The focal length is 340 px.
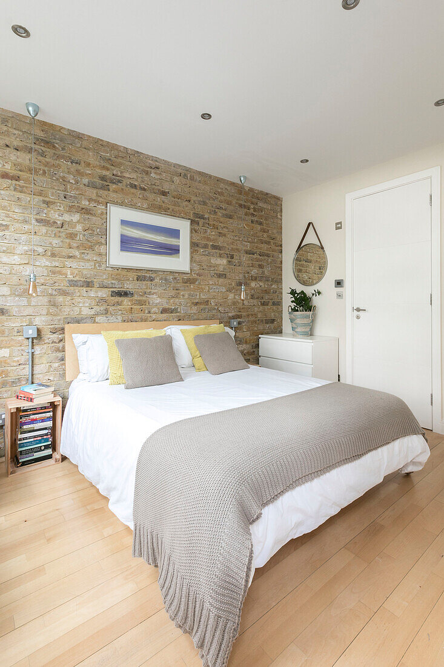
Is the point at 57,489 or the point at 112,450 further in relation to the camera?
the point at 57,489

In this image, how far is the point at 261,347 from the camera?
4184 millimetres

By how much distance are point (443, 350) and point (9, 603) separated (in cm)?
345

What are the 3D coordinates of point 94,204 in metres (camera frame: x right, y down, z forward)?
(-1.09, -1.11, 2.89)

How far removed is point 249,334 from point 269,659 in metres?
3.26

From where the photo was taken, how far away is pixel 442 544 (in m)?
1.66

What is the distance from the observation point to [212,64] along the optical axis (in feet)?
6.71

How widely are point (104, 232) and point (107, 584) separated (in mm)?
2544

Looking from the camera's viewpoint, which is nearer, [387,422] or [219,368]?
[387,422]

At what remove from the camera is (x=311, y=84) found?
2.22 m

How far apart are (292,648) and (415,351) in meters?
2.79

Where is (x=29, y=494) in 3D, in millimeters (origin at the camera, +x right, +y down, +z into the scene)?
(-1207, 1011, 2115)

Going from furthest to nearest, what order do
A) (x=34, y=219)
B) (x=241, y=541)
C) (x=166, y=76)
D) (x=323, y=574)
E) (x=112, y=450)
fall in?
(x=34, y=219) → (x=166, y=76) → (x=112, y=450) → (x=323, y=574) → (x=241, y=541)

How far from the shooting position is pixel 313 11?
5.52ft

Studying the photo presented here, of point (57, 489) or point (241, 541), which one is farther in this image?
point (57, 489)

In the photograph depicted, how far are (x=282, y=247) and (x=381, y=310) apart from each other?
5.39ft

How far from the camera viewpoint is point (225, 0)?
163 cm

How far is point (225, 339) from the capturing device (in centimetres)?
311

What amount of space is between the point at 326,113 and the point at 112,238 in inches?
78.7

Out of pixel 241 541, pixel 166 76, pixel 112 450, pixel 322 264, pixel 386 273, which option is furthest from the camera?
pixel 322 264

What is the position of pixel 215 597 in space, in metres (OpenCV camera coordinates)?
(-0.02, 0.80, 1.02)

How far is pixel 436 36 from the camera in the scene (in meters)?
1.83

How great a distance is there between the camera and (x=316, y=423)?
1.62 meters
